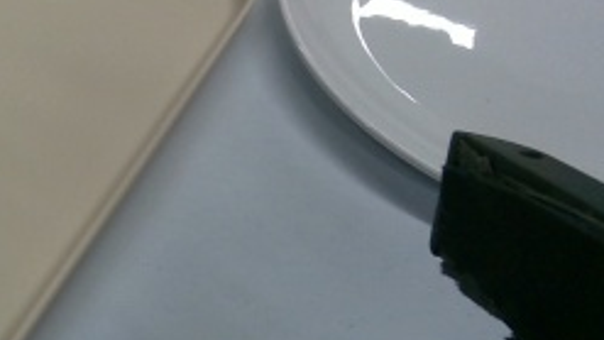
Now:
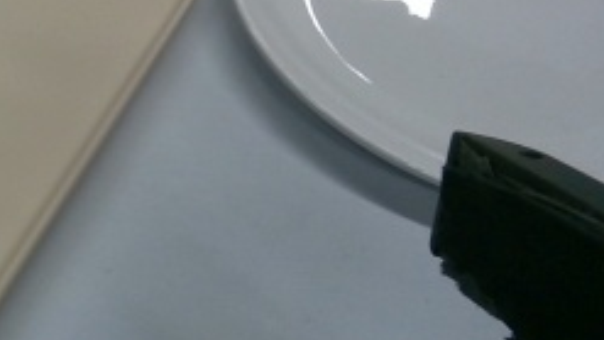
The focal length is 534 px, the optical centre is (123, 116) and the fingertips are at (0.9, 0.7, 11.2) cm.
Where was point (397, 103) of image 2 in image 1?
[441, 123]
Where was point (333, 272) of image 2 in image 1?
[373, 282]
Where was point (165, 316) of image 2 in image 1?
[208, 318]
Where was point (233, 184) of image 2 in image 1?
[279, 194]
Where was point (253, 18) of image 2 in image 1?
[302, 37]
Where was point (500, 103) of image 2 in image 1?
[544, 128]
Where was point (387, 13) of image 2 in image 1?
[431, 38]
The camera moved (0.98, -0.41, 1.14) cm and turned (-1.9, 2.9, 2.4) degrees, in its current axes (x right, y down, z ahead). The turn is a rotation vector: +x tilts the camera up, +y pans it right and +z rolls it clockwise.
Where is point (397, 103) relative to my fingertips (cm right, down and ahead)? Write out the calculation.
In image 1: (441, 123)
Lens distortion: small
Without the rotation = (441, 123) rotated by (1.9, -2.9, -2.4) degrees = (405, 93)
Disparity in y = 93 - 103 = -10 px
Pixels from centre = 93 - 116 = -23 px
Depth = (focal length * move down - pixels from centre * move ahead) / disparity = (534 * (-0.41) - (-23) * 1.14) / (-10) = (-218.94 - (-26.22)) / (-10) = -192.72 / (-10) = 19.3 cm
Right of the camera = (x - centre x) * depth / focal length = (397 - 123) * 19.3 / 534 = 9.9 cm
Down from the camera = (y - centre y) * depth / focal length = (103 - 116) * 19.3 / 534 = -0.5 cm
From the fingertips = (right, down, depth) - fingertips = (9.9, -0.5, 19.3) - (0.9, 0.7, 11.2) = (9.0, -1.2, 8.1) cm
Between the fingers? no
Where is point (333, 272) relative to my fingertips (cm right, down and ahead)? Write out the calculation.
In image 1: (373, 282)
Lens distortion: small
Without the rotation = (373, 282) rotated by (1.9, -2.9, -2.4) degrees = (345, 250)
Disparity in y = 250 - 272 = -22 px
Pixels from centre = 250 - 116 = 134 px
Depth = (focal length * move down - pixels from centre * move ahead) / disparity = (534 * (-0.41) - 134 * 1.14) / (-22) = (-218.94 - 152.76) / (-22) = -371.7 / (-22) = 16.9 cm
Right of the camera = (x - centre x) * depth / focal length = (333 - 123) * 16.9 / 534 = 6.6 cm
Down from the camera = (y - centre y) * depth / focal length = (272 - 116) * 16.9 / 534 = 4.9 cm
From the fingertips = (right, down, depth) - fingertips = (6.6, 4.9, 16.9) - (0.9, 0.7, 11.2) = (5.7, 4.2, 5.7) cm
Between the fingers? no
